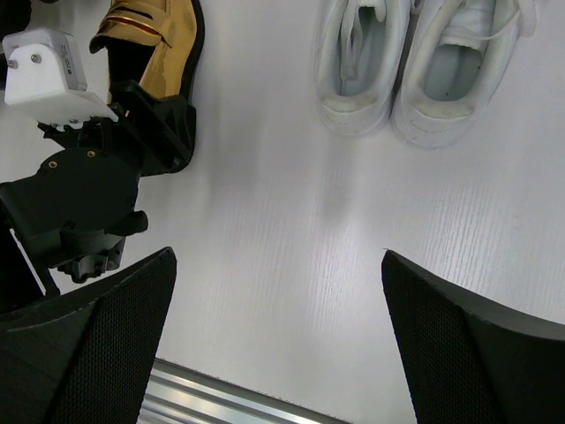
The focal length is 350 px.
<question>What's the depth to point <438, 367> in meters?</question>
<answer>0.093 m</answer>
<question>Does point <55, 209> appear closer to the camera than point <226, 84> in this picture? Answer yes or no.</question>
<answer>yes</answer>
<question>I want to know how far point <504, 89> is from the camera. (in meters)</question>
<answer>0.328 m</answer>
<question>depth from camera for point <129, 264>
(in meters)</question>
<answer>0.463 m</answer>
<question>Out of point <32, 389> and point <33, 193>, which one is the farther away?</question>
<answer>point <33, 193></answer>
<question>Find the distance between point <33, 193> and point <504, 89>. (in meters)</question>
<answer>0.393 m</answer>
